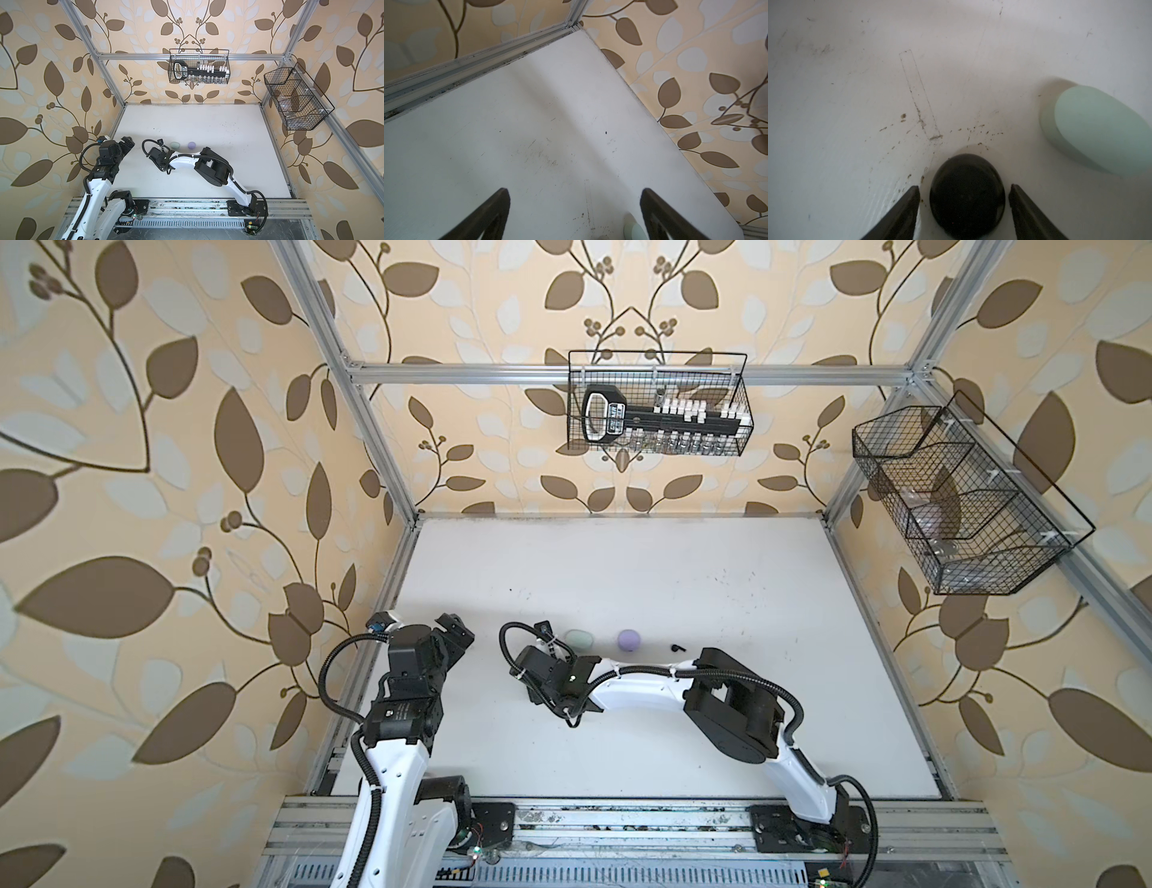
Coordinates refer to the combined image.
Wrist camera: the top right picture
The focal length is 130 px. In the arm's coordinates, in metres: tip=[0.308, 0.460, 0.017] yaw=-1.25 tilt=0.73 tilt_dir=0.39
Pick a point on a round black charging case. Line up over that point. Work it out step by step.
Round black charging case: pixel (967, 197)
Where the gripper would land: (963, 193)
Error right in the picture ≈ 0.003 m
Error up in the picture ≈ 0.001 m
Picture right, in the arm's axes = (cos(yaw), sin(yaw)) = (cos(-1.25), sin(-1.25)) = (0.315, -0.949)
Picture up, in the arm's axes = (-sin(yaw), cos(yaw)) = (0.949, 0.315)
Move = error right · picture right + error up · picture up = 0.003 · (0.315, -0.949) + 0.001 · (0.949, 0.315) = (0.002, -0.003) m
Goal = tip + move = (0.308, 0.460) + (0.002, -0.003) = (0.310, 0.457) m
Length of the move = √(0.002² + (-0.003)²) = 0.004 m
Lined up before the move (within 0.02 m)? 0.004 < 0.02, so yes
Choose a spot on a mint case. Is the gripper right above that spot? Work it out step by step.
Mint case: pixel (1100, 128)
Where the gripper would land: (963, 193)
Error right in the picture ≈ 0.084 m
Error up in the picture ≈ 0.038 m
Picture right, in the arm's axes = (cos(yaw), sin(yaw)) = (cos(-1.25), sin(-1.25)) = (0.315, -0.949)
Picture up, in the arm's axes = (-sin(yaw), cos(yaw)) = (0.949, 0.315)
Move = error right · picture right + error up · picture up = 0.084 · (0.315, -0.949) + 0.038 · (0.949, 0.315) = (0.063, -0.068) m
Goal = tip + move = (0.308, 0.460) + (0.063, -0.068) = (0.371, 0.392) m
Length of the move = √(0.063² + (-0.068)²) = 0.093 m
Lined up (within 0.02 m)? 0.093 ≥ 0.02, so no
